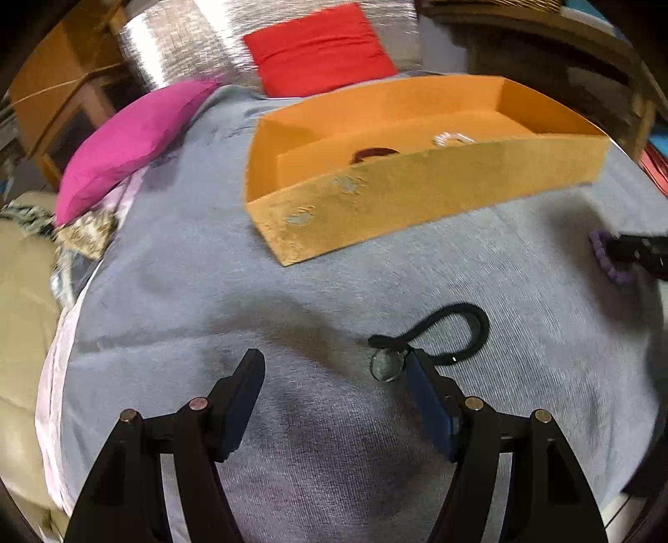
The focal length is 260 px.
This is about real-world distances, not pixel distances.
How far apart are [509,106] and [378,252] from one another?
0.343 m

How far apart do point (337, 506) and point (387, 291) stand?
0.128 metres

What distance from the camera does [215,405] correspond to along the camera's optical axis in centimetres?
7.3

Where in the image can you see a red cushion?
[322,46]

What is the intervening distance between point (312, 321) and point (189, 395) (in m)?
0.102

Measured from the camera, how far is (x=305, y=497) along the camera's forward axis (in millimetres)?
100

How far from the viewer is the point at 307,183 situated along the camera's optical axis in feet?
0.441

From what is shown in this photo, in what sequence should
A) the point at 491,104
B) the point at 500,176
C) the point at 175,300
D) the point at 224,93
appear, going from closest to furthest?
the point at 500,176, the point at 175,300, the point at 491,104, the point at 224,93

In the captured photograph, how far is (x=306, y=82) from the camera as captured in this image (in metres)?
0.533

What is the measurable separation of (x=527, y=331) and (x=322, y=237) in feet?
0.472

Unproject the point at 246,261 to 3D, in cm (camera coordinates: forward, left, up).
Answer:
(20.3, 7.3, 2.1)

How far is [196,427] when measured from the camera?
0.201ft

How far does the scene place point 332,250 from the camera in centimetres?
18.5

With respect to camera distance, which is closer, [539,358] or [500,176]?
[539,358]

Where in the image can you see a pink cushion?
(134, 138)

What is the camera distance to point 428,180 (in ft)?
0.476

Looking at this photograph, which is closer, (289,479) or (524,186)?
(289,479)

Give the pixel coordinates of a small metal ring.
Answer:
(386, 366)

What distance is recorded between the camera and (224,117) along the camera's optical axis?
404 mm

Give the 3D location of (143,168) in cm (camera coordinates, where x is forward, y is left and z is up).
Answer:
(38.3, 39.6, 24.7)
